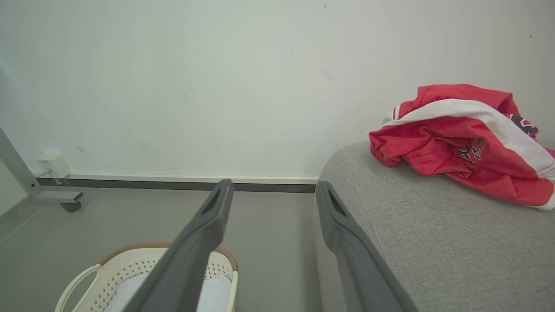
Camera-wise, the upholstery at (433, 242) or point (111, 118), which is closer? upholstery at (433, 242)
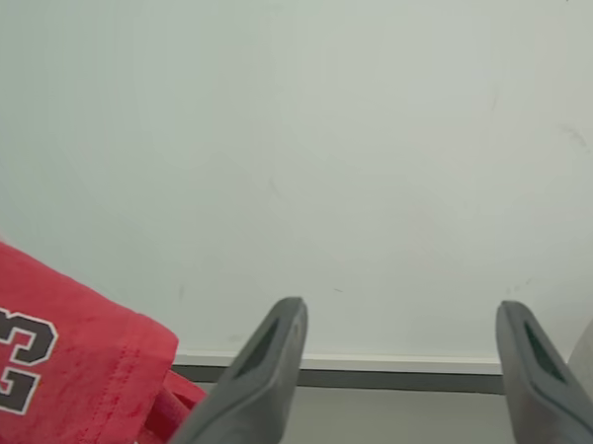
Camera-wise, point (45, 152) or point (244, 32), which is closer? point (244, 32)
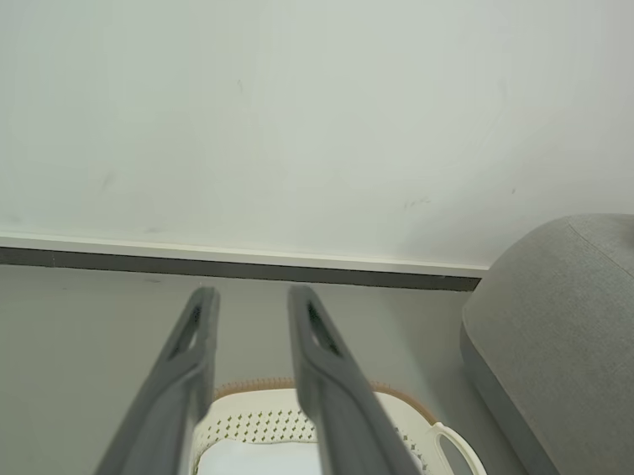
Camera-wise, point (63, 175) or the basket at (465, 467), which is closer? basket at (465, 467)
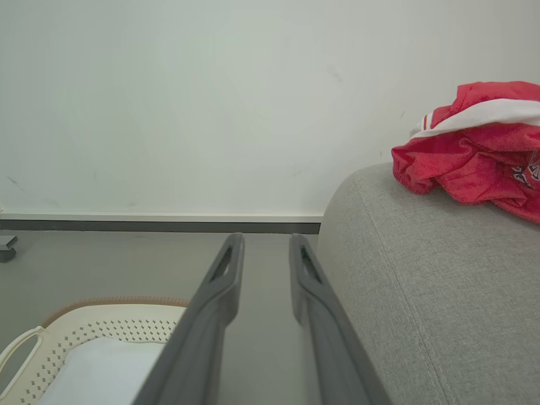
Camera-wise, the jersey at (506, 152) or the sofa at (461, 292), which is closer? sofa
